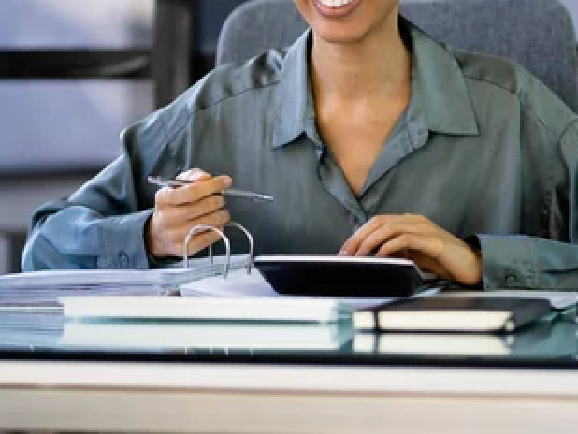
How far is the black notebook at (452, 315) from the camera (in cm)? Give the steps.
Edge pixels: (355, 312), (547, 315)
Physical size ≈ 15.5 cm
Size in pixels = √((547 − 355)² + (315 − 312)²) = 192 px
Focal length ≈ 2610 px
Depth = focal length × physical size / size in pixels = 2610 × 15.5 / 192 = 210.7 cm
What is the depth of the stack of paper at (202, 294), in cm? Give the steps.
Edge pixels: (69, 296), (382, 300)
Physical size ≈ 26.5 cm
Size in pixels = √((382 − 69)² + (300 − 296)²) = 313 px
Depth = focal length × physical size / size in pixels = 2610 × 26.5 / 313 = 221.0 cm
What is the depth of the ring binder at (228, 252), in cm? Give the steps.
Edge pixels: (181, 248), (254, 248)
Physical size ≈ 7.1 cm
Size in pixels = 254 − 181 = 73 px
Depth = focal length × physical size / size in pixels = 2610 × 7.1 / 73 = 253.8 cm
